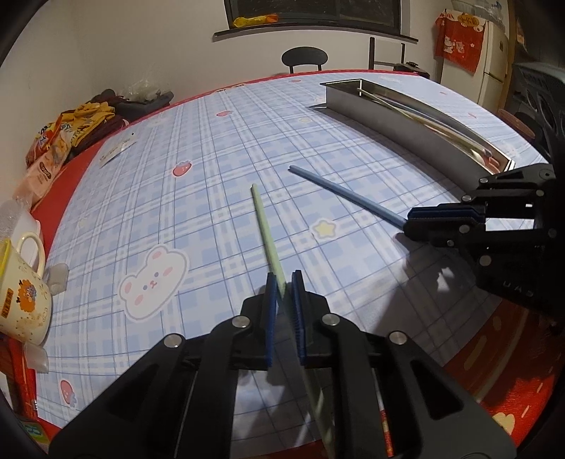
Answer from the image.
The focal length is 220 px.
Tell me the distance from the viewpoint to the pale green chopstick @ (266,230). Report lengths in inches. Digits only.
6.2
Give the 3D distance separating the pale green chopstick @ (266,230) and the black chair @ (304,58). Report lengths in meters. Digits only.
1.157
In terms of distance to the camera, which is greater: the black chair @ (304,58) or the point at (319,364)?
black chair @ (304,58)
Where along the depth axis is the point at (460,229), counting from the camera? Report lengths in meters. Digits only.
0.097
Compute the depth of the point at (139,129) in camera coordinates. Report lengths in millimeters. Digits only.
368
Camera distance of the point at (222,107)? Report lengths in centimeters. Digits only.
35.0
